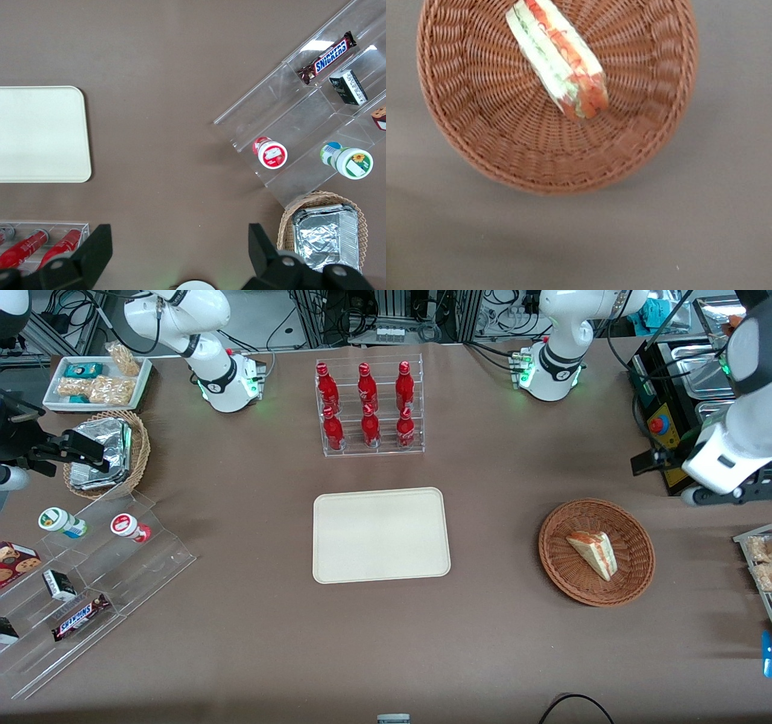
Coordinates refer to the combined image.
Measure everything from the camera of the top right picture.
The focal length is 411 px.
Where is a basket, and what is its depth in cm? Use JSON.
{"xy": [466, 131], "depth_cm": 48.0}
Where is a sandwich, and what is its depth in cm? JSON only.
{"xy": [556, 52], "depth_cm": 38.3}
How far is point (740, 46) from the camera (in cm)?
46.1
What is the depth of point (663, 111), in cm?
45.3
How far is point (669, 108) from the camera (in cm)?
44.6
